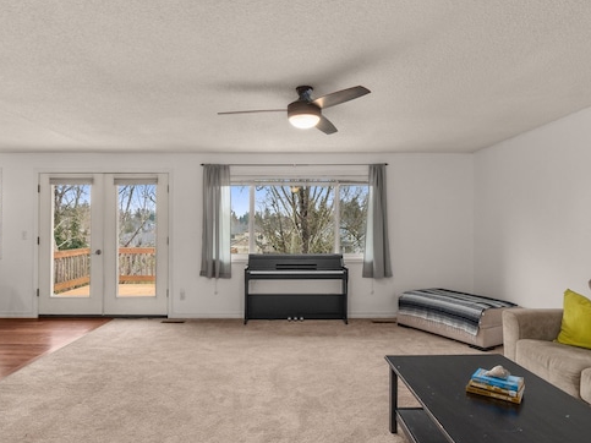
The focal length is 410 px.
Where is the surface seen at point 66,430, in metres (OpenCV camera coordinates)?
(-1.40, 1.29, 2.60)

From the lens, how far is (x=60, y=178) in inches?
235

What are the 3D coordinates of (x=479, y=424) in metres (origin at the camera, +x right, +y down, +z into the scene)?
(0.76, 0.84, 1.67)

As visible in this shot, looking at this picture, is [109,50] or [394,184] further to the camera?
[394,184]

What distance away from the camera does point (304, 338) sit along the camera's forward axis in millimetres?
4675

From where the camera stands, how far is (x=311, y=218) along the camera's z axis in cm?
600

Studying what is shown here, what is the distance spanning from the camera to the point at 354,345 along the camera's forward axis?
435cm

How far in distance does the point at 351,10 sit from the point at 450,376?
196 centimetres

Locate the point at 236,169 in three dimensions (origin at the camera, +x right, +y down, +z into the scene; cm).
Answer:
(-82, -73, 588)

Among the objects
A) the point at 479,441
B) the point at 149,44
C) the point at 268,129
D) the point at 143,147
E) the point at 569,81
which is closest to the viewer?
the point at 479,441

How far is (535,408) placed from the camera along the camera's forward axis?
180cm

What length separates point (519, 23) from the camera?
6.76 ft

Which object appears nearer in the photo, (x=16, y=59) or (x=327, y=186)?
(x=16, y=59)

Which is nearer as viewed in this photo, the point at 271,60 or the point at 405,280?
the point at 271,60

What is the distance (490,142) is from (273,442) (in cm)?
429

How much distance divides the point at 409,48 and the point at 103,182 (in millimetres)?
4914

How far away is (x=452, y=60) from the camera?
255 cm

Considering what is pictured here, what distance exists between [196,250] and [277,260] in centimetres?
119

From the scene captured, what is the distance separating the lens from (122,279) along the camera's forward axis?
233 inches

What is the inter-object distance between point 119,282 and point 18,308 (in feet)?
4.65

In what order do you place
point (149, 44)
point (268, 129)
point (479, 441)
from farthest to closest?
point (268, 129)
point (149, 44)
point (479, 441)

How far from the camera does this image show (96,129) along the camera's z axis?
14.6ft

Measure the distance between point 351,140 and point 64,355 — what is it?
378cm
